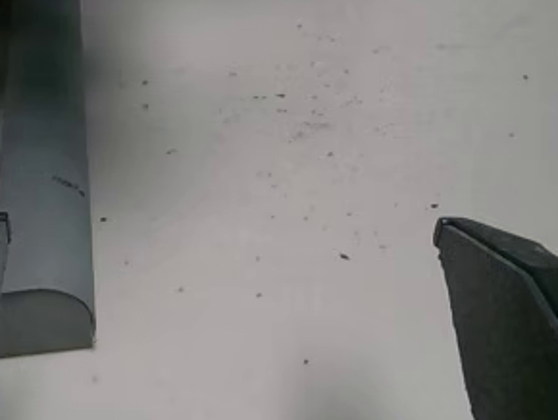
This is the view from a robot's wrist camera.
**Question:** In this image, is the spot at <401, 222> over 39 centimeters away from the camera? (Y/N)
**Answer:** N

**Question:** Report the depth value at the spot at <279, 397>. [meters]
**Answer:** 0.172 meters

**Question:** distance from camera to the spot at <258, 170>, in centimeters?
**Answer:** 21.9 centimeters

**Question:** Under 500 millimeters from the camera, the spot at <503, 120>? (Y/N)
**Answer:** Y

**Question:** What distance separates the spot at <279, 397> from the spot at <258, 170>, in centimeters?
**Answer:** 7.1 centimeters

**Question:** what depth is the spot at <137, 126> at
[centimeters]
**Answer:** 23.0 centimeters

